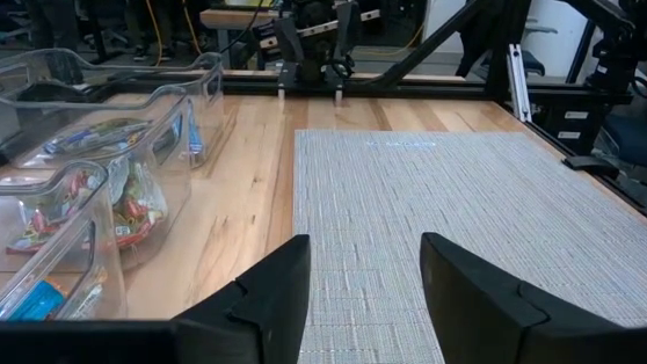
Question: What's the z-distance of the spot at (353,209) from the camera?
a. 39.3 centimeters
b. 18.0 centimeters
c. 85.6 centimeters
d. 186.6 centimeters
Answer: a. 39.3 centimeters

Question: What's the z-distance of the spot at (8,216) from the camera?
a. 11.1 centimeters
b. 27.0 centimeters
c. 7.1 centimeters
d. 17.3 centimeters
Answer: b. 27.0 centimeters

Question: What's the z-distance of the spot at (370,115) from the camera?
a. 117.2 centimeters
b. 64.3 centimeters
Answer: b. 64.3 centimeters

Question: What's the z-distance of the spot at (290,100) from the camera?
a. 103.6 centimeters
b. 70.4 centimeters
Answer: b. 70.4 centimeters

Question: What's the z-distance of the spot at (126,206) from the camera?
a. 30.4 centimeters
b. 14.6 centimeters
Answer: a. 30.4 centimeters

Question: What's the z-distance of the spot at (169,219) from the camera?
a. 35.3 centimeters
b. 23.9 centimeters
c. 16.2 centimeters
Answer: a. 35.3 centimeters

